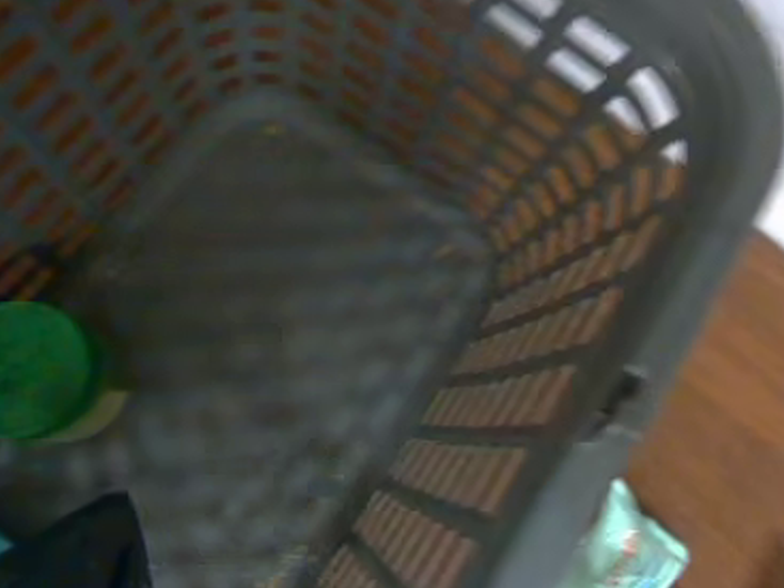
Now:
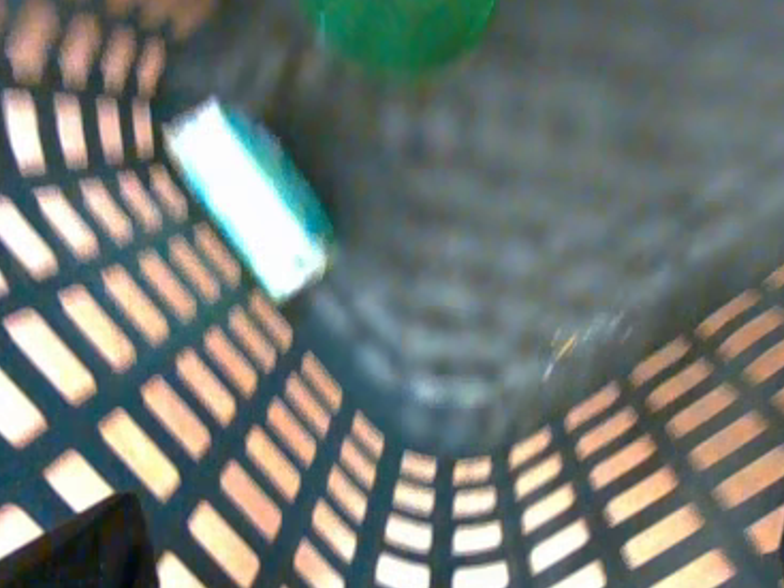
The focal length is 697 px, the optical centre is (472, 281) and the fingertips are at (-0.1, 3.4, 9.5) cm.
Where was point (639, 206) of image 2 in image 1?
[287, 458]
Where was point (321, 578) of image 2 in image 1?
out of view
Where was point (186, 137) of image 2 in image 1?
out of view
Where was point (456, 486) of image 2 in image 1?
out of view
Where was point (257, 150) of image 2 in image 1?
out of view
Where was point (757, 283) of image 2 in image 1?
[384, 479]
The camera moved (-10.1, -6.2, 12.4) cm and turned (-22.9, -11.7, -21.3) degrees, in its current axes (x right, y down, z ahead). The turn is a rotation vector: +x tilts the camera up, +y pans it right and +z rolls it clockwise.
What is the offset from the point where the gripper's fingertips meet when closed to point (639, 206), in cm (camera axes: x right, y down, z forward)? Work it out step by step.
In image 1: (287, 458)
Lens distortion: small
Without the rotation = (287, 458) rotated by (22.9, 11.7, 21.3) degrees = (434, 129)
Shift in x = 434 - 639 = -205 px
Pixels from centre = 434 - 472 = -38 px
Depth = (focal length * move right - pixels from centre * move ahead) / shift = (697 * (-10.1) - (-38) * 12.4) / (-205) = (-7039.7 - (-471.2)) / (-205) = -6568.5 / (-205) = 32.0 cm
Right of the camera = (x - centre x) * depth / focal length = (639 - 472) * 32.0 / 697 = 7.7 cm
Down from the camera = (y - centre y) * depth / focal length = (206 - 281) * 32.0 / 697 = -3.4 cm
From the fingertips = (right, down, depth) - fingertips = (7.7, -3.4, 32.0) - (-0.1, 3.4, 9.5) = (7.8, -6.8, 22.5) cm
Would the fingertips close on that exact spot? no
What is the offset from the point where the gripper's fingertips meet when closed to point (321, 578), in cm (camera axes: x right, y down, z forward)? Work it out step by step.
In image 1: out of view, so can't triangulate
Depth by eye ~ 22.6 cm
Right of the camera = (x - centre x) * depth / focal length = (321 - 472) * 22.6 / 697 = -4.9 cm
Down from the camera = (y - centre y) * depth / focal length = (578 - 281) * 22.6 / 697 = 9.6 cm
From the fingertips = (right, down, depth) - fingertips = (-4.9, 9.6, 22.6) - (-0.1, 3.4, 9.5) = (-4.8, 6.2, 13.1) cm
Would the fingertips close on that exact spot? no
